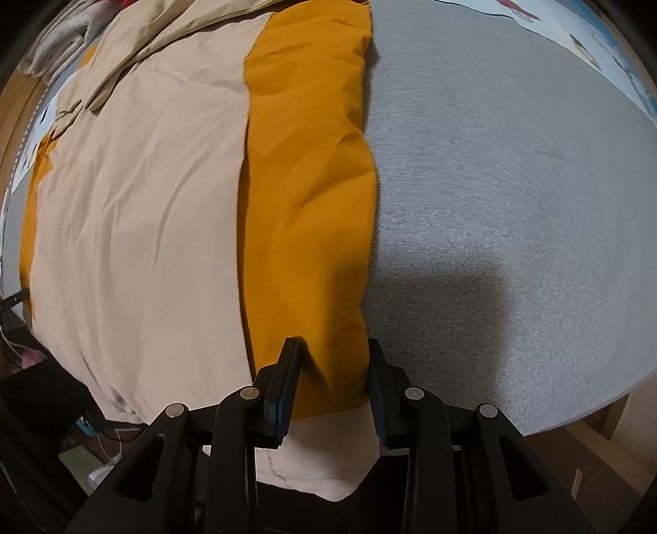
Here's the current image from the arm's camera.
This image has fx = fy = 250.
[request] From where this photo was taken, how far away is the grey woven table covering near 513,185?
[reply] 11.5cm
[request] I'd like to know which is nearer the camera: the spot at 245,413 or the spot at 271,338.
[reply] the spot at 245,413
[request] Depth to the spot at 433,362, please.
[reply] 12.4cm
